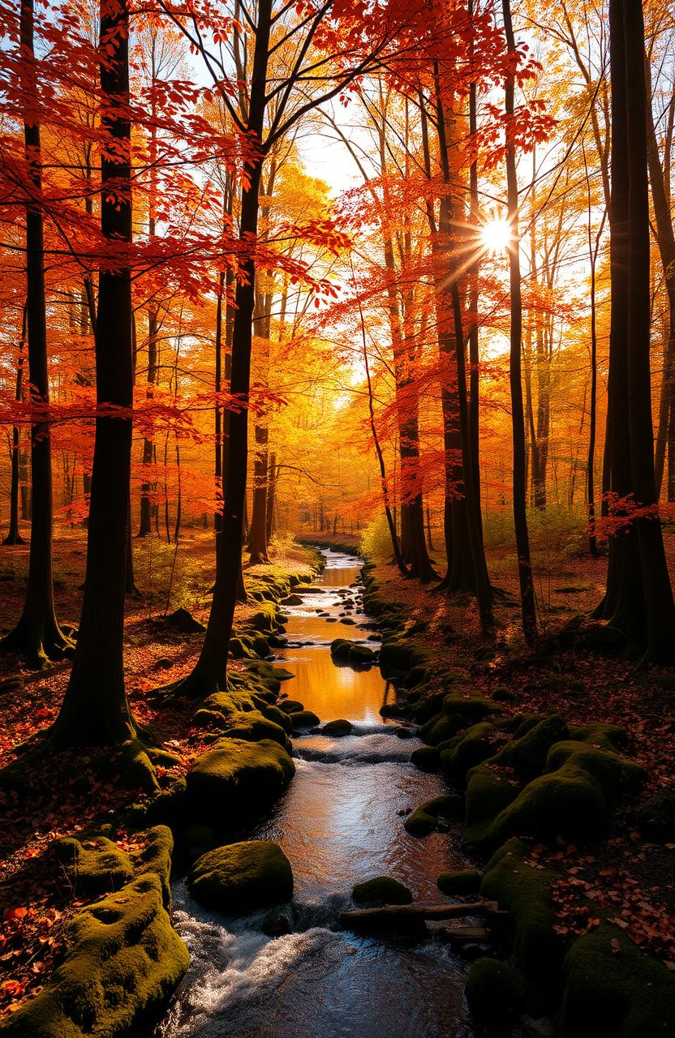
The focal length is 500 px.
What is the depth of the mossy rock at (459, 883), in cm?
450.4
